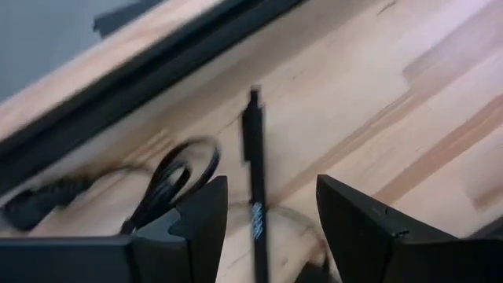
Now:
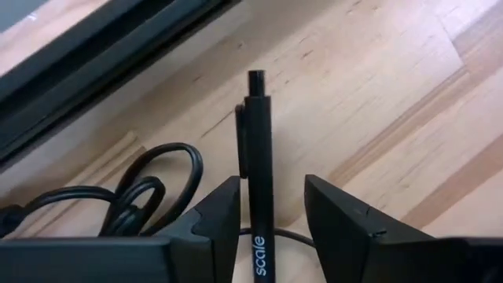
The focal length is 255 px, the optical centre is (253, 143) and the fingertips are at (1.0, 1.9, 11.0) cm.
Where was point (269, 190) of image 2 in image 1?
[261, 176]
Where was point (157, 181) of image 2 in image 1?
[186, 165]
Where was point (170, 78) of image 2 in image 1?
[197, 89]
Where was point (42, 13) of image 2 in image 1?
[108, 42]
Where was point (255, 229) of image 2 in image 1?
[253, 203]
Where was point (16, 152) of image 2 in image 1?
[84, 139]
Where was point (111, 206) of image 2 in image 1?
[151, 182]
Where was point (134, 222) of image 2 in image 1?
[167, 194]
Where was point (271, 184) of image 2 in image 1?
[263, 171]
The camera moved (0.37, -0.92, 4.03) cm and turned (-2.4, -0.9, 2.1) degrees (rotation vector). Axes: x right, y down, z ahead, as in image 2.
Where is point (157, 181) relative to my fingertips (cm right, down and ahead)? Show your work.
In image 1: (186, 165)
Lens distortion: small
Corrected for the turn = (186, 165) rotated by (2.4, 0.9, -2.1) degrees = (191, 157)
Disparity in x = 191 − 157 = 34 px
Pixels from centre = 191 − 253 = -62 px
Depth = (focal length × move right − pixels from centre × move ahead) ÷ disparity = (255 × 0.37 − (-62) × 4.03) ÷ 34 = (94.35 − (-249.86)) ÷ 34 = 344.21 ÷ 34 = 10.1 cm
Right of the camera = (x − centre x) × depth ÷ focal length = (157 − 253) × 10.1 ÷ 255 = -3.8 cm
Down from the camera = (y − centre y) × depth ÷ focal length = (181 − 143) × 10.1 ÷ 255 = 1.5 cm
From the fingertips = (right, down, depth) − fingertips = (-3.8, 1.5, 10.1) − (1.0, 1.9, 11.0) = (-4.8, -0.4, -0.9) cm
Would closing now pinch that exact spot? maybe
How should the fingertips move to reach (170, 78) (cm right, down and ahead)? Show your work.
In image 1: (197, 89)
Lens distortion: small
Corrected for the turn = (197, 89) rotated by (2.4, 0.9, -2.1) degrees = (199, 80)
Disparity in x = 199 − 170 = 29 px
Pixels from centre = 199 − 253 = -54 px
Depth = (focal length × move right − pixels from centre × move ahead) ÷ disparity = (255 × 0.37 − (-54) × 4.03) ÷ 29 = (94.35 − (-217.62)) ÷ 29 = 311.97 ÷ 29 = 10.8 cm
Right of the camera = (x − centre x) × depth ÷ focal length = (170 − 253) × 10.8 ÷ 255 = -3.5 cm
Down from the camera = (y − centre y) × depth ÷ focal length = (78 − 143) × 10.8 ÷ 255 = -2.8 cm
From the fingertips = (right, down, depth) − fingertips = (-3.5, -2.8, 10.8) − (1.0, 1.9, 11.0) = (-4.5, -4.7, -0.2) cm
Would closing now pinch that exact spot? no
